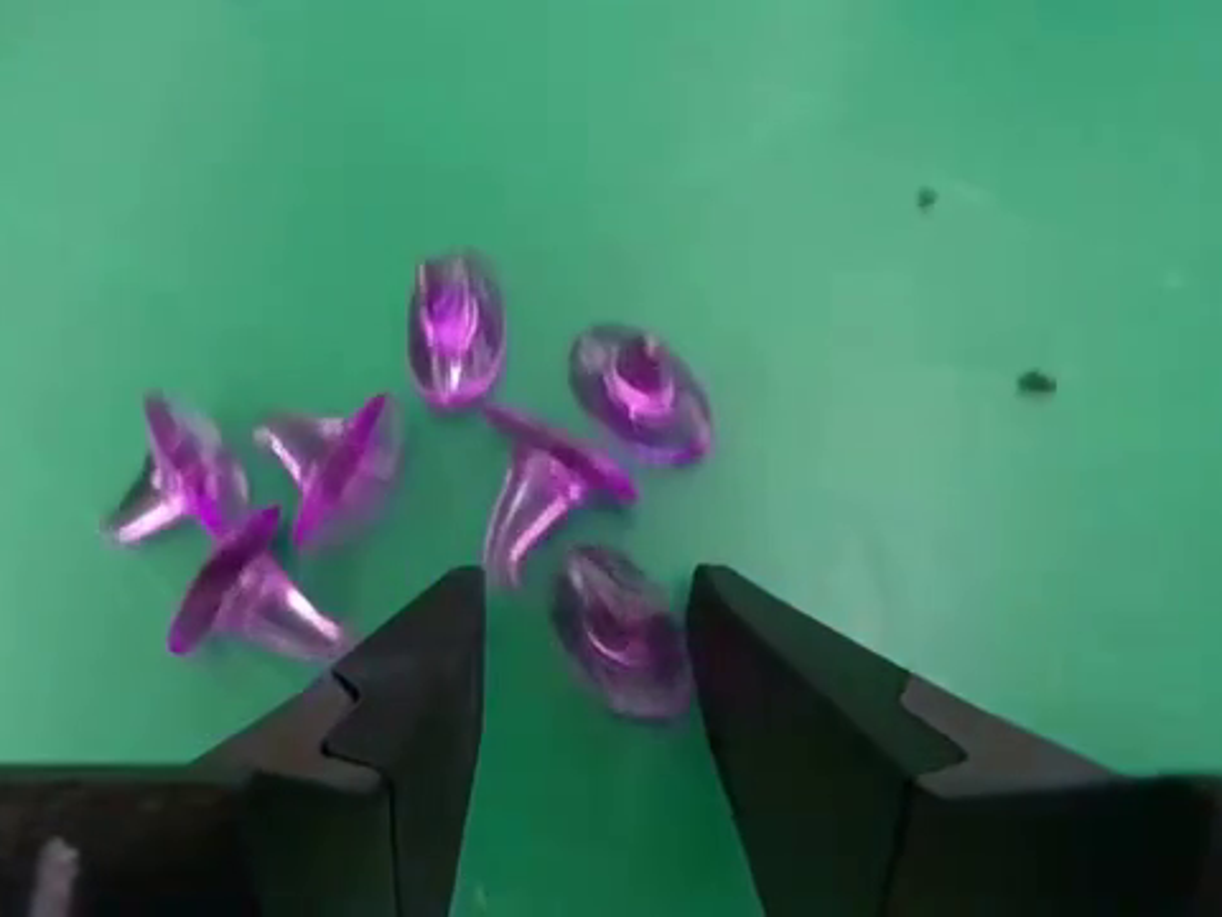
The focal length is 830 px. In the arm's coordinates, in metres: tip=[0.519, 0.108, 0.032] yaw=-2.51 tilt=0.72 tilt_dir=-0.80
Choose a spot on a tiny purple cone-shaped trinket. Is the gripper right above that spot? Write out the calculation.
Tiny purple cone-shaped trinket: pixel (459, 327)
Where the gripper would land: (590, 606)
Gap right in the image ≈ -0.018 m
Gap up in the image ≈ 0.041 m
Image right, in the arm's axes = (cos(yaw), sin(yaw)) = (cos(-2.51), sin(-2.51)) = (-0.807, -0.590)
Image up, in the arm's axes = (-sin(yaw), cos(yaw)) = (0.590, -0.807)
Move = gap right × image right + gap up × image up = -0.018 × (-0.807, -0.590) + 0.041 × (0.590, -0.807) = (0.039, -0.022) m
New position = tip + move = (0.519, 0.108) + (0.039, -0.022) = (0.558, 0.086) m
Length of the move = √(0.039² + (-0.022)²) = 0.045 m
Lined up (within 0.02 m)? 0.045 ≥ 0.02, so no
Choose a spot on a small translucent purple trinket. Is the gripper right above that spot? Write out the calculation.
Small translucent purple trinket: pixel (635, 383)
Where the gripper would land: (590, 606)
Gap right in the image ≈ 0.007 m
Gap up in the image ≈ 0.031 m
Image right, in the arm's axes = (cos(yaw), sin(yaw)) = (cos(-2.51), sin(-2.51)) = (-0.807, -0.590)
Image up, in the arm's axes = (-sin(yaw), cos(yaw)) = (0.590, -0.807)
Move = gap right × image right + gap up × image up = 0.007 × (-0.807, -0.590) + 0.031 × (0.590, -0.807) = (0.013, -0.029) m
New position = tip + move = (0.519, 0.108) + (0.013, -0.029) = (0.532, 0.079) m
Length of the move = √(0.013² + (-0.029)²) = 0.032 m
Lined up (within 0.02 m)? 0.032 ≥ 0.02, so no
